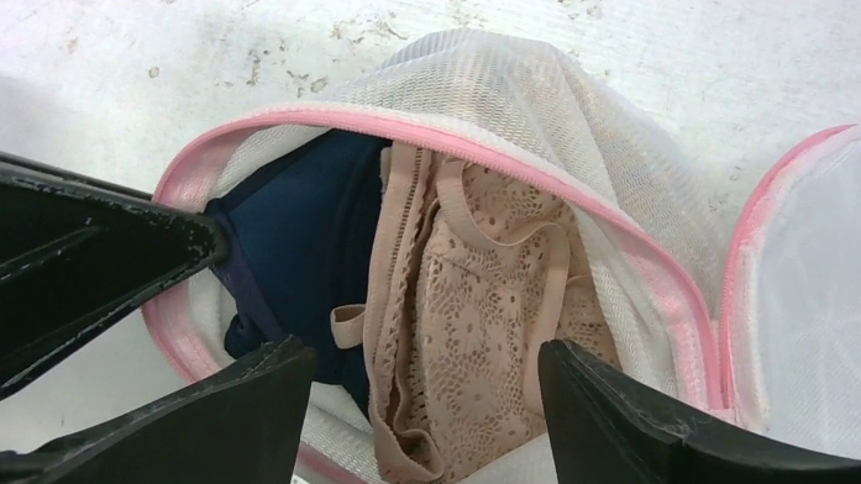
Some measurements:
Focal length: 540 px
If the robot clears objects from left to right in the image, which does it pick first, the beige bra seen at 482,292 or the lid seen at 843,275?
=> the beige bra
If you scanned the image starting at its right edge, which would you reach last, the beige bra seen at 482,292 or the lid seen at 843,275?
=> the beige bra
